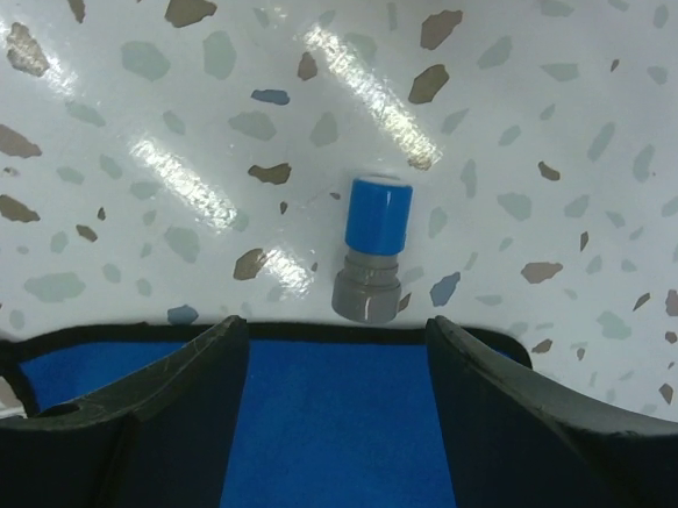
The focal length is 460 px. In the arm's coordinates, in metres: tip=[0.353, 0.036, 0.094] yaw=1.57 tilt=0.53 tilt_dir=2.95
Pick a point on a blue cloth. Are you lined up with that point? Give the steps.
Blue cloth: at (339, 460)
Where the gripper would land: (317, 246)
Error right in the image ≈ 0.011 m
Error up in the image ≈ -0.136 m
Image right, in the arm's axes = (cos(yaw), sin(yaw)) = (cos(1.57), sin(1.57)) = (0.001, 1.000)
Image up, in the arm's axes = (-sin(yaw), cos(yaw)) = (-1.000, 0.001)
Move = error right × image right + error up × image up = 0.011 × (0.001, 1.000) + (-0.136) × (-1.000, 0.001) = (0.136, 0.011) m
New position = tip + move = (0.353, 0.036) + (0.136, 0.011) = (0.489, 0.047) m
Length of the move = √(0.136² + 0.011²) = 0.136 m
Lined up (within 0.02 m)? 0.136 ≥ 0.02, so no
